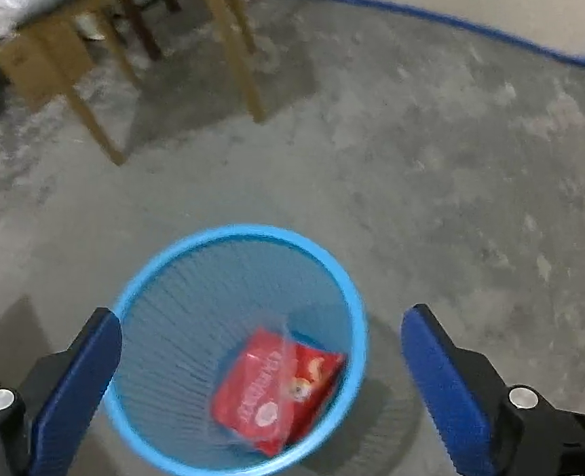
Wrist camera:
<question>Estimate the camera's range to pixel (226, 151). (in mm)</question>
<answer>about 826mm</answer>
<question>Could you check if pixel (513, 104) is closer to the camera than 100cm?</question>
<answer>yep</answer>
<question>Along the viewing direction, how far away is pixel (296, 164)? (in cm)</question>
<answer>about 75.9cm</answer>
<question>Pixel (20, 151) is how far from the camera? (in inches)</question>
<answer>about 42.1in</answer>
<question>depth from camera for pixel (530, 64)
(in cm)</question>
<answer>about 78.1cm</answer>
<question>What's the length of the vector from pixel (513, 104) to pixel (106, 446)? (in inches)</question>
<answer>about 37.3in</answer>
